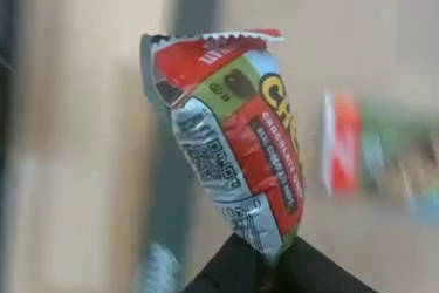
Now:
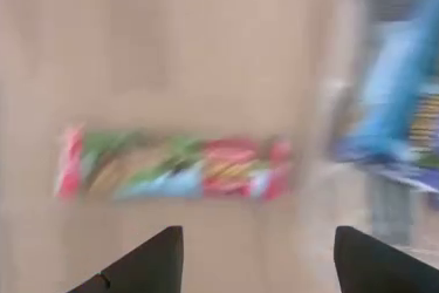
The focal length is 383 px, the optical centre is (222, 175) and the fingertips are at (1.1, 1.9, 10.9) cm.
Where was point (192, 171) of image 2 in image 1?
out of view
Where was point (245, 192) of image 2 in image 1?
out of view
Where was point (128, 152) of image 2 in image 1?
out of view
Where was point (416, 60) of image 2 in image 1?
out of view
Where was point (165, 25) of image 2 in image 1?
out of view
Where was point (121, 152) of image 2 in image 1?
[428, 143]
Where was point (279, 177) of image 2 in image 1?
out of view
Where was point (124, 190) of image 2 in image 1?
out of view
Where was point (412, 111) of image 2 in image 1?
out of view
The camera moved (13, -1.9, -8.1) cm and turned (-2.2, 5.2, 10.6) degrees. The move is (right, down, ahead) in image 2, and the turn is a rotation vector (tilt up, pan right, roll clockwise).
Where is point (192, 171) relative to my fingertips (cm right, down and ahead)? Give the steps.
Same point in image 1: out of view, so can't triangulate
Estimated depth ≈ 23.3 cm
Right of the camera = (x - centre x) × depth / focal length = (192 - 222) × 23.3 / 383 = -1.8 cm
Down from the camera = (y - centre y) × depth / focal length = (171 - 175) × 23.3 / 383 = -0.2 cm
Offset = (right, down, depth) - fingertips = (-1.8, -0.2, 23.3) - (1.1, 1.9, 10.9) = (-2.9, -2.1, 12.4) cm
Would closing now pinch that exact spot? no
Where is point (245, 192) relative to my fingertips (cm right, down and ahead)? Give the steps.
Same point in image 1: out of view, so can't triangulate
Estimated depth ≈ 23.2 cm
Right of the camera = (x - centre x) × depth / focal length = (245 - 222) × 23.2 / 383 = 1.4 cm
Down from the camera = (y - centre y) × depth / focal length = (192 - 175) × 23.2 / 383 = 1.0 cm
Offset = (right, down, depth) - fingertips = (1.4, 1.0, 23.2) - (1.1, 1.9, 10.9) = (0.3, -0.9, 12.3) cm
Would closing now pinch that exact spot? no
